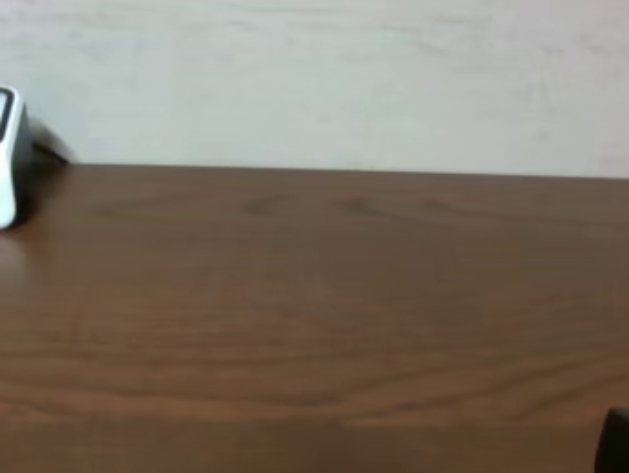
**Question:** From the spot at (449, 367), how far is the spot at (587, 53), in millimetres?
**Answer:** ~362 millimetres

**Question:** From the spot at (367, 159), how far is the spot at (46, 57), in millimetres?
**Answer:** ~319 millimetres

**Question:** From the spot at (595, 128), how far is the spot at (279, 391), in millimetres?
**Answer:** ~441 millimetres

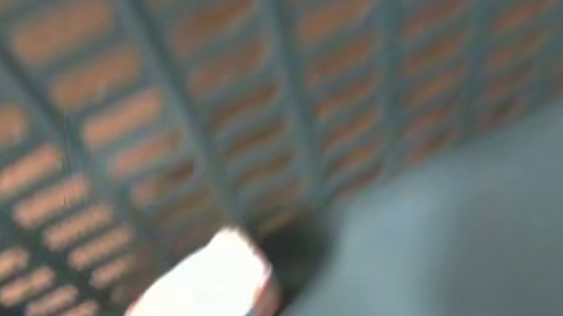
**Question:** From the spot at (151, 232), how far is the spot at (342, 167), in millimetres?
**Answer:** ~86 millimetres

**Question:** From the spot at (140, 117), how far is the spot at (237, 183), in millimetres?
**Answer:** ~67 millimetres

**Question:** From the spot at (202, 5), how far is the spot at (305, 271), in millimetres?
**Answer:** ~172 millimetres

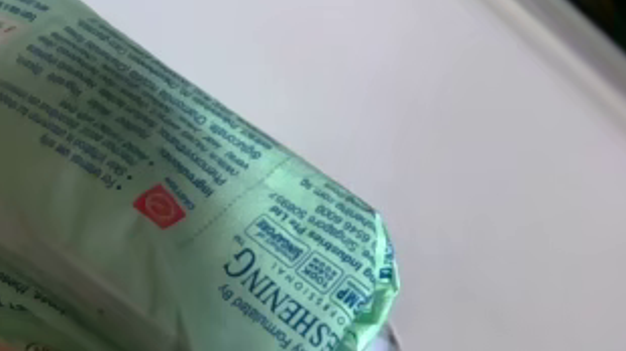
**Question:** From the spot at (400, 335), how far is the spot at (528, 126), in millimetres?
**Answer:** ~299 millimetres

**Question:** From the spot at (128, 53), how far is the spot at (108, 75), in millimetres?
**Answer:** ~6 millimetres

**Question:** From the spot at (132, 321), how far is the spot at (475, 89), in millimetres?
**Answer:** ~466 millimetres

